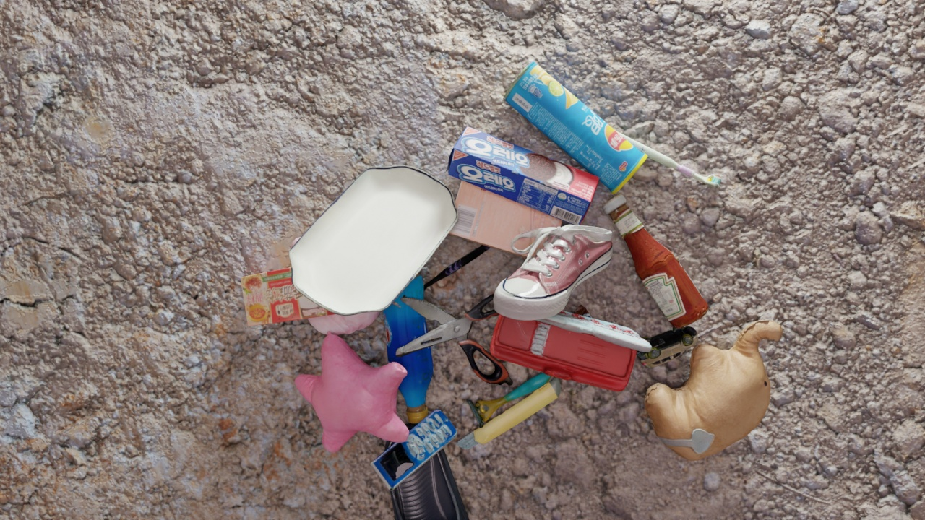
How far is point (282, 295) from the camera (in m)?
0.935
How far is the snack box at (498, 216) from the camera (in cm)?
96.1
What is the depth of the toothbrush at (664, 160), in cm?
96.0
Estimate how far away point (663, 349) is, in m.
0.931
